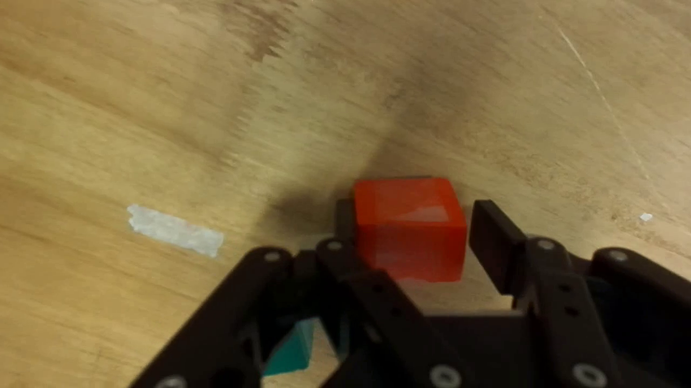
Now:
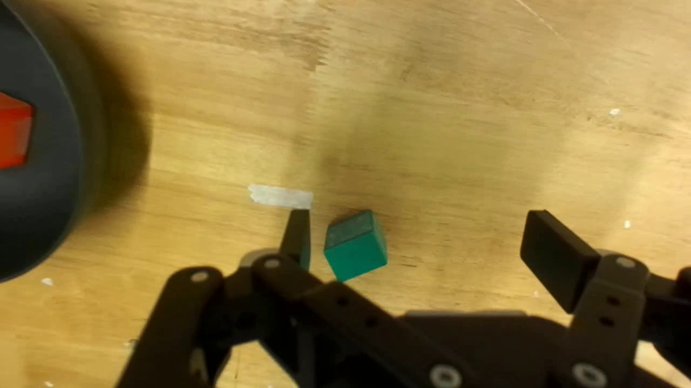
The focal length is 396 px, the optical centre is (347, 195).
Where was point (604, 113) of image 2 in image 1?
[634, 216]
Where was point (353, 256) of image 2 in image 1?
hidden
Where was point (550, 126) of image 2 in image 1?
[563, 216]
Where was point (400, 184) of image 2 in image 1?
hidden
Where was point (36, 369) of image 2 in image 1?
out of view
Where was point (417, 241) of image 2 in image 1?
hidden
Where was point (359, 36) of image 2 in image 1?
[337, 29]
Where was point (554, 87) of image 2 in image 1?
[581, 166]
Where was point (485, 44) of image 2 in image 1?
[508, 88]
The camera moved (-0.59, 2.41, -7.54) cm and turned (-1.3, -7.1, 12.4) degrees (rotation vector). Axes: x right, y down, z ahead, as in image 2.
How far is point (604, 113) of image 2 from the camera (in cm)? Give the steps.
Match in image 1: (634, 216)
Lens distortion: small
Corrected for the turn = (634, 216) rotated by (1.3, 7.1, -12.4) degrees = (713, 134)
Shift in x = 713 − 604 = 109 px
Pixels from centre = 713 − 347 = 366 px
Depth = (focal length × move right − pixels from centre × move ahead) ÷ shift = (396 × (-0.59) − 366 × (-7.54)) ÷ 109 = (-233.64 − (-2759.64)) ÷ 109 = 2526 ÷ 109 = 23.2 cm
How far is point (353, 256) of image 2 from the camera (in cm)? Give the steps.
Match in image 1: hidden, so can't triangulate
Estimated depth ≈ 22.5 cm
